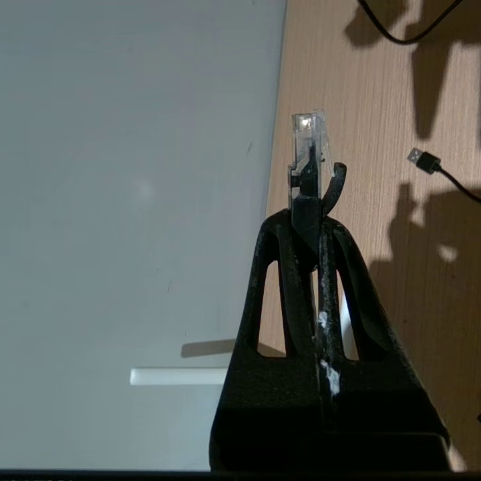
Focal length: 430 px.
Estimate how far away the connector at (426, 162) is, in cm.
37.6
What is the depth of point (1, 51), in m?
0.328
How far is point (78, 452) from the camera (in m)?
0.376
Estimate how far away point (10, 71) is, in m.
0.333
